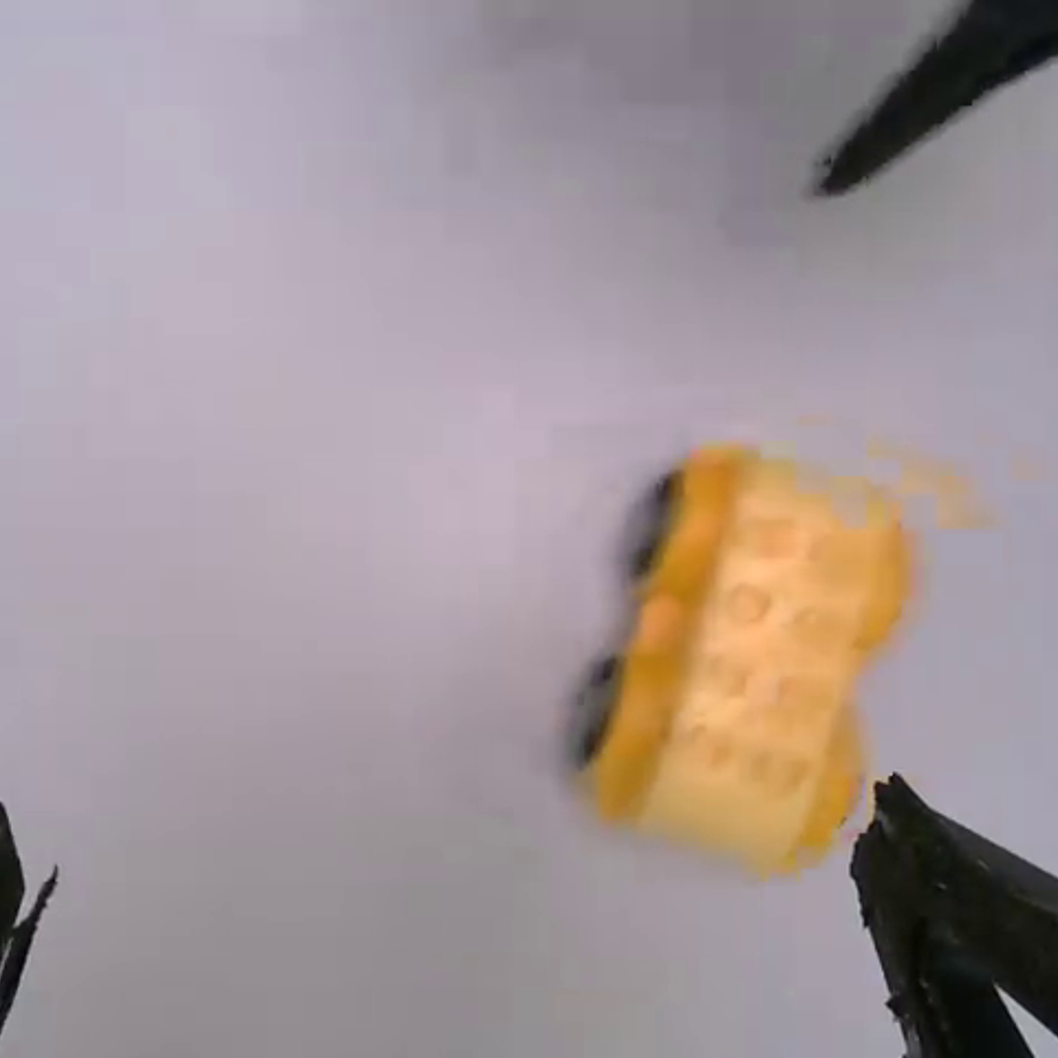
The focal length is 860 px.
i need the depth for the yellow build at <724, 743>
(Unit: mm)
I'd estimate 184 millimetres.

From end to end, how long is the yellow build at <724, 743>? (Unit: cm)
Around 8.6 centimetres, longest side.

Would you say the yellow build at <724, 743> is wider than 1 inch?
yep

